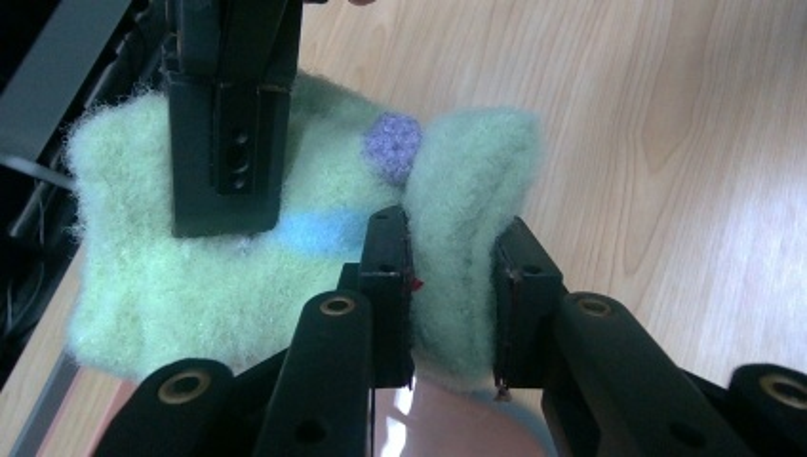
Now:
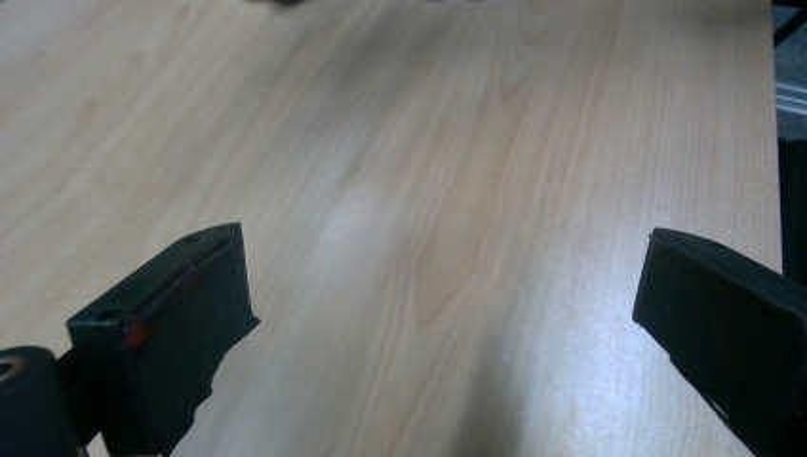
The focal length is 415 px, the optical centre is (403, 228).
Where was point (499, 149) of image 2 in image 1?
[701, 21]
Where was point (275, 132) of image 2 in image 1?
[503, 53]
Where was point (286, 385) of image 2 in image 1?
[562, 214]
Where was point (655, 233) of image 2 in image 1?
on the gripper
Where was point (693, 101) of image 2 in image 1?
out of view
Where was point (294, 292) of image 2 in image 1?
[551, 158]
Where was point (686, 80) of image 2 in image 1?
out of view
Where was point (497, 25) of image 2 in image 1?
out of view
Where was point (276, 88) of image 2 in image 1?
[493, 20]
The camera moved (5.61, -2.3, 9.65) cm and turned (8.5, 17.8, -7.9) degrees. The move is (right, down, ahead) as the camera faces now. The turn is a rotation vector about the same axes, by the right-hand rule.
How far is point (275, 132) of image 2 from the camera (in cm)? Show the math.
Match in image 1: (503, 53)
Lens distortion: small
With the camera's turn undone = (503, 53) rotated by (-8.5, -17.8, 7.9) degrees = (388, 132)
Parallax in x = 388 − 275 = 113 px
Pixels from centre = 388 − 403 = -15 px
Depth = (focal length × move right − pixels from centre × move ahead) ÷ parallax = (415 × 5.61 − (-15) × 9.65) ÷ 113 = (2328.15 − (-144.75)) ÷ 113 = 2472.9 ÷ 113 = 21.9 cm
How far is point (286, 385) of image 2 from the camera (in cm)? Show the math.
Match in image 1: (562, 214)
Lens distortion: small
With the camera's turn undone = (562, 214) rotated by (-8.5, -17.8, 7.9) degrees = (423, 287)
Parallax in x = 423 − 286 = 137 px
Pixels from centre = 423 − 403 = 20 px
Depth = (focal length × move right − pixels from centre × move ahead) ÷ parallax = (415 × 5.61 − 20 × 9.65) ÷ 137 = (2328.15 − 193) ÷ 137 = 2135.15 ÷ 137 = 15.6 cm
